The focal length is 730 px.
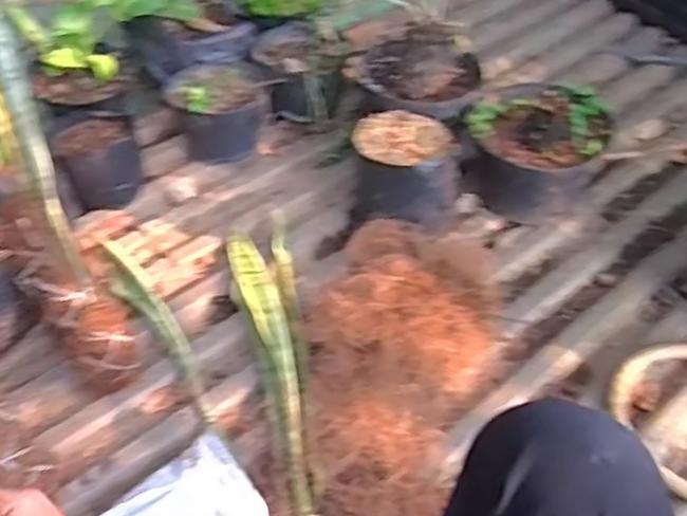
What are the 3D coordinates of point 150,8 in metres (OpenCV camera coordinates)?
(-0.302, -0.390, 1.147)

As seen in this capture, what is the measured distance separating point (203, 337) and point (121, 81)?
0.465 meters

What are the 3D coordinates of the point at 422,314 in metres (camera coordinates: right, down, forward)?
(0.102, 0.073, 0.949)

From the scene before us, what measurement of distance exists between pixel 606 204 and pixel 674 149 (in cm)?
22.2

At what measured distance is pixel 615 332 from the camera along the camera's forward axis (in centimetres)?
103.5

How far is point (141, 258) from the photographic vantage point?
1093 millimetres

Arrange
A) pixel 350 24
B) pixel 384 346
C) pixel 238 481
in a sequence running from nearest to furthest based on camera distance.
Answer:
pixel 238 481 < pixel 384 346 < pixel 350 24

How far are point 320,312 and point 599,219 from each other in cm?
51.4

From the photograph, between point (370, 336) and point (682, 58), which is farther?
point (682, 58)

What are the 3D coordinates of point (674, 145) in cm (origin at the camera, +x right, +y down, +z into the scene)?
(58.8, -20.0, 129.9)

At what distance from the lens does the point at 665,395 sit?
0.969 meters

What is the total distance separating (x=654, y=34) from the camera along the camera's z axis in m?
1.630

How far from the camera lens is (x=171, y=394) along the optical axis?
94.2cm

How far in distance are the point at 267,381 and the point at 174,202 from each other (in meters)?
0.413

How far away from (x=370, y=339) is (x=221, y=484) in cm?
25.1

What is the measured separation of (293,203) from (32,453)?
54.8 centimetres

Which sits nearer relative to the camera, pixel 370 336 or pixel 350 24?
pixel 370 336

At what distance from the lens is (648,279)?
3.593 ft

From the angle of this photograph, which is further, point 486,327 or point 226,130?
point 226,130

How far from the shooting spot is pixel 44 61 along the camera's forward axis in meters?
1.163

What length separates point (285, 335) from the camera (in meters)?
0.990

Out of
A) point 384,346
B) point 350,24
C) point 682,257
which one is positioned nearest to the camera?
point 384,346

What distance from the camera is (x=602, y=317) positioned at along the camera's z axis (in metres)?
1.026
